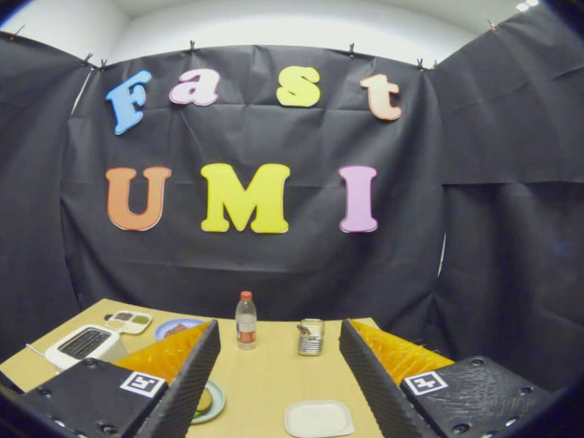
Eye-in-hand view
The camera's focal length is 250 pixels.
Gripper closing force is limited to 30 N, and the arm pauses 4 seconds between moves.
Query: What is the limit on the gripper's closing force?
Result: 30 N
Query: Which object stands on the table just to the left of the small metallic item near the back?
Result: A clear bottle
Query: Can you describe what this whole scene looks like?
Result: A light wooden table holds a bottle, some dishes and a few other objects, seen between two dark gripper fingers with orange pads. Behind it hangs a black curtain decorated with large colorful letters.
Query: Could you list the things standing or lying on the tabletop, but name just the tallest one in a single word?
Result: Bottle
Query: What's the as-the-crow-flies distance from the wooden table located at (261, 389) to point (421, 59), in cm?
Result: around 168.9 centimetres
